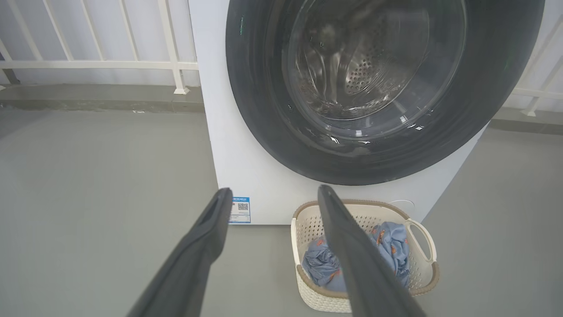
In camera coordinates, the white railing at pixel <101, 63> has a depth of 40 inches.
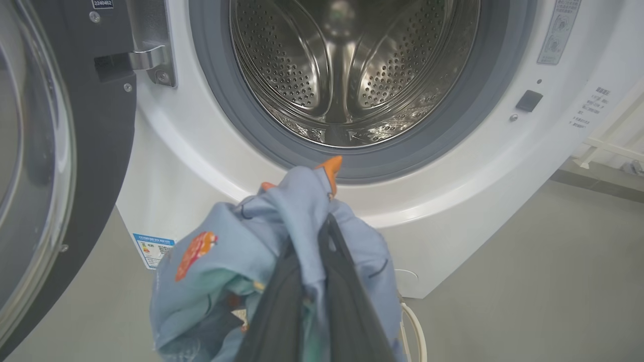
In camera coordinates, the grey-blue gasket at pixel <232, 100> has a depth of 10 inches.
